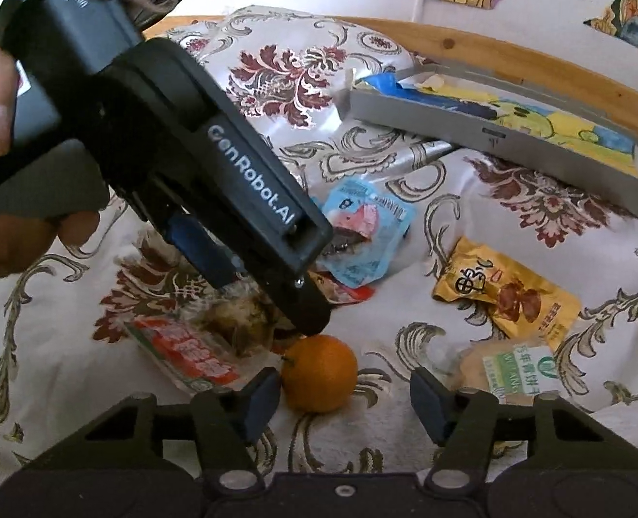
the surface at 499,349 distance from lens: 0.159 meters.
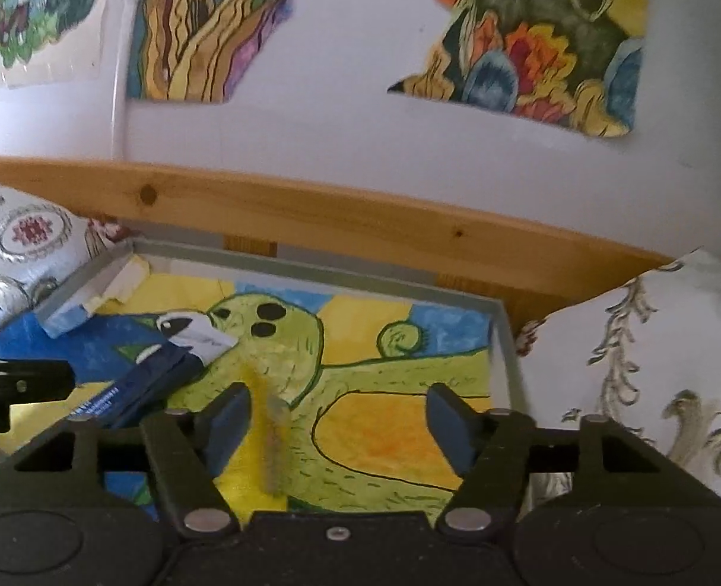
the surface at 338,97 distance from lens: 0.394 meters.
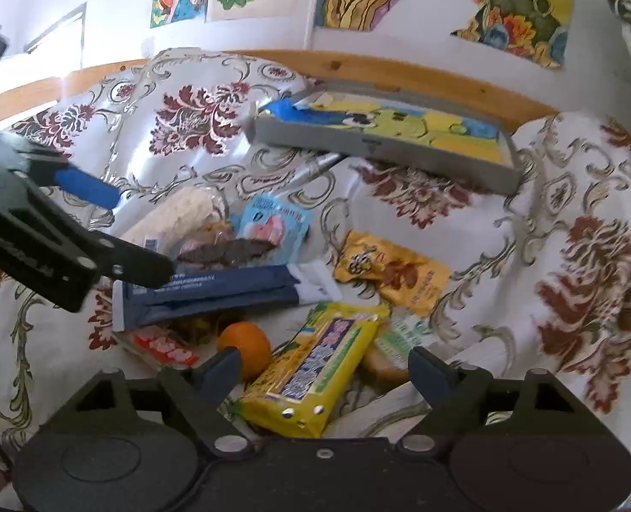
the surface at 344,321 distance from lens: 0.208 meters.
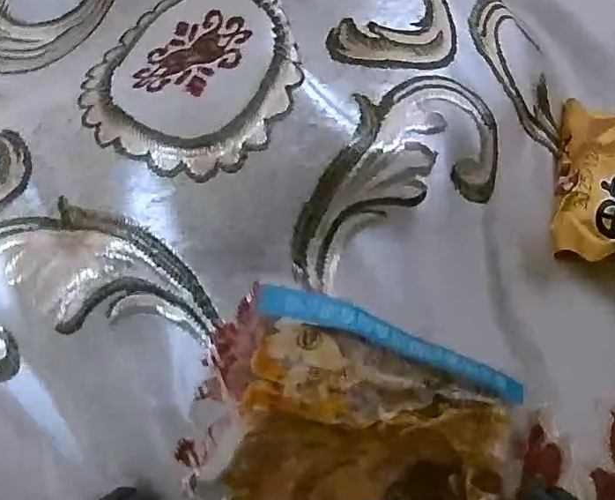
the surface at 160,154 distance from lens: 0.160 meters.
